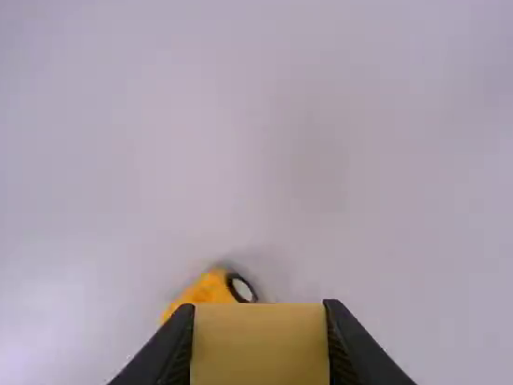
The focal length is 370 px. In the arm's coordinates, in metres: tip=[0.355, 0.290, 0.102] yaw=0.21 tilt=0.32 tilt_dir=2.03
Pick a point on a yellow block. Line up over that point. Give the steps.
Yellow block: pixel (260, 356)
Going straight down, the gripper lands at: (264, 322)
Gap right in the image ≈ 0.000 m
Gap up in the image ≈ -0.002 m
Image right, in the arm's axes = (cos(yaw), sin(yaw)) = (cos(0.21), sin(0.21)) = (0.978, 0.208)
Image up, in the arm's axes = (-sin(yaw), cos(yaw)) = (-0.208, 0.978)
Move = gap right × image right + gap up × image up = 0.000 × (0.978, 0.208) + (-0.002) × (-0.208, 0.978) = (0.000, -0.002) m
New position = tip + move = (0.355, 0.290) + (0.000, -0.002) = (0.355, 0.288) m
Distance to move = √(0.000² + (-0.002)²) = 0.002 m
Lined up before moving (within 0.02 m)? 0.002 < 0.02, so yes
